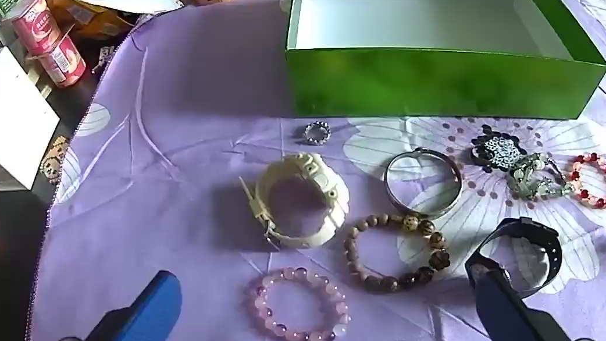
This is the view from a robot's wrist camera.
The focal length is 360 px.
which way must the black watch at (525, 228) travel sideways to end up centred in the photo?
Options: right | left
left
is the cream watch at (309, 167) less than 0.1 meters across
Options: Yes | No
Yes
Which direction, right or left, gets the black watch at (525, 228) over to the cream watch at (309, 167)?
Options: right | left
left
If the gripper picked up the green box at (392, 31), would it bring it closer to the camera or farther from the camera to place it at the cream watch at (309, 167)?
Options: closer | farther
closer
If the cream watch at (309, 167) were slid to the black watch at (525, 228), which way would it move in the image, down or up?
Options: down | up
down
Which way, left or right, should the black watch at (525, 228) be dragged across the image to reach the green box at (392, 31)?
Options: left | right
left
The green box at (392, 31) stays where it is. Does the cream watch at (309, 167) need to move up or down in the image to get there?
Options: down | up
up
